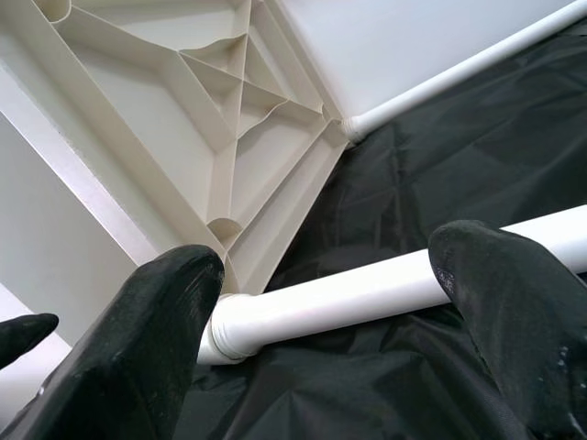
> Can you tell how far the point at <286, 413> is from the camera (millimeters)?
237 millimetres
> Depth-wise, the point at <316, 348> or the point at <176, 44>: which comes first?
the point at <316, 348>
> Determine whether the point at <339, 171> is positioned farther from the camera than the point at <396, 183>.
yep
